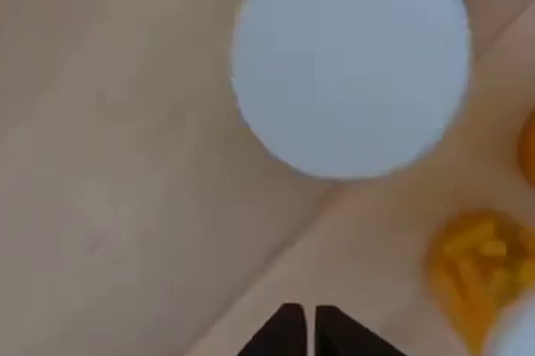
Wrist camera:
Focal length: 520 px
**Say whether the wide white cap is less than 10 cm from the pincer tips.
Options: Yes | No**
Yes

